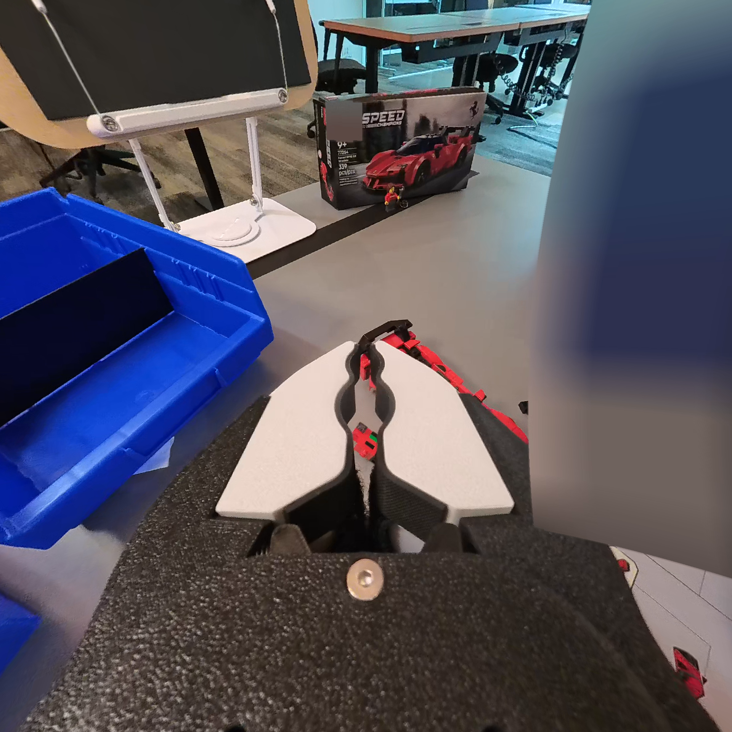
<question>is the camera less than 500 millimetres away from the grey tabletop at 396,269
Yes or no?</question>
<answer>yes</answer>
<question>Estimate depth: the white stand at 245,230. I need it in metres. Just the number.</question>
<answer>0.461</answer>
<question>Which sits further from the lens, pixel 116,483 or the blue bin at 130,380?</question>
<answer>blue bin at 130,380</answer>
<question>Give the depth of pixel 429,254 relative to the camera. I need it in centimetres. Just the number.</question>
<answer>45.3</answer>
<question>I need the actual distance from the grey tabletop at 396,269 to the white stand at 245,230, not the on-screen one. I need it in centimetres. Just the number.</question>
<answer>23.6</answer>
